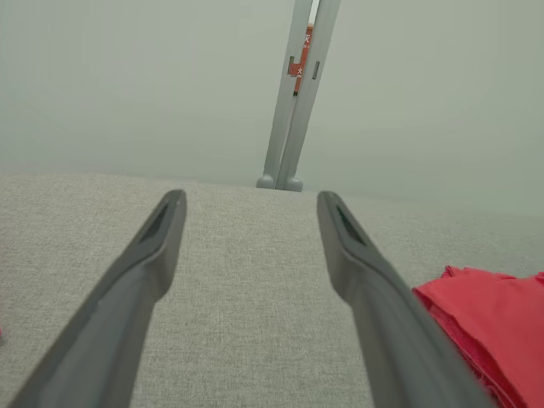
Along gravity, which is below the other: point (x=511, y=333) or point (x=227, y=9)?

point (x=511, y=333)

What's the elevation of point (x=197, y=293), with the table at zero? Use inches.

0.0

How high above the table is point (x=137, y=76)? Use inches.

2.4

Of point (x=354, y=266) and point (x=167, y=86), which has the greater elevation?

point (x=354, y=266)

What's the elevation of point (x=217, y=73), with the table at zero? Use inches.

3.3

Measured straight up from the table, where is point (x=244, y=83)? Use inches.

2.8

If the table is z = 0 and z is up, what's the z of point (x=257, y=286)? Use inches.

0.0

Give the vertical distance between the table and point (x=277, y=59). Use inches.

4.8

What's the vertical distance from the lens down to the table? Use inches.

7.6

